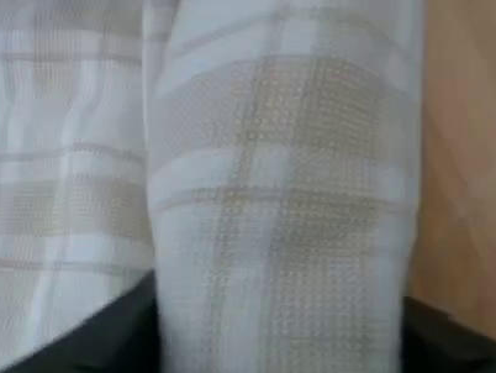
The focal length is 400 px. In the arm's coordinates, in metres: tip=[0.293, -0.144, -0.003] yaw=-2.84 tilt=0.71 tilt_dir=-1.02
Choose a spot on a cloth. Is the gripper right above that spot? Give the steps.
Cloth: at (100, 140)
Spot straight below the gripper: (251, 296)
Error right in the image: about -0.051 m
Error up in the image: about 0.057 m
Image right, in the arm's axes = (cos(yaw), sin(yaw)) = (cos(-2.84), sin(-2.84)) = (-0.955, -0.297)
Image up, in the arm's axes = (-sin(yaw), cos(yaw)) = (0.297, -0.955)
Move = error right * image right + error up * image up = -0.051 * (-0.955, -0.297) + 0.057 * (0.297, -0.955) = (0.066, -0.039) m
Target = tip + move = (0.293, -0.144) + (0.066, -0.039) = (0.359, -0.183) m
Distance to move = sqrt(0.066^2 + (-0.039)^2) = 0.077 m
Lined up (within 0.02 m)? 0.077 >= 0.02, so no
